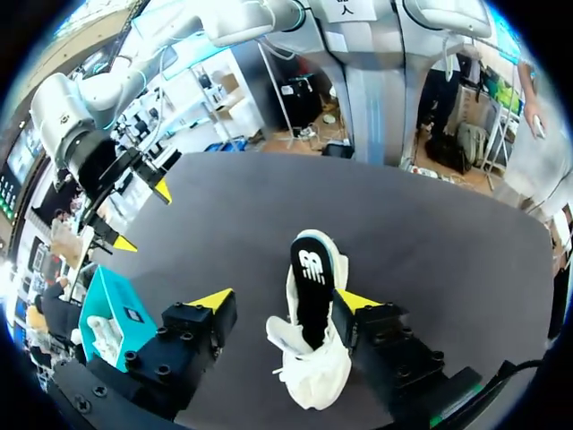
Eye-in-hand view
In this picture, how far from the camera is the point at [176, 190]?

69.5 centimeters

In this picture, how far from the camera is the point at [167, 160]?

248.3 centimeters

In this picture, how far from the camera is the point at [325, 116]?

207.9 centimeters

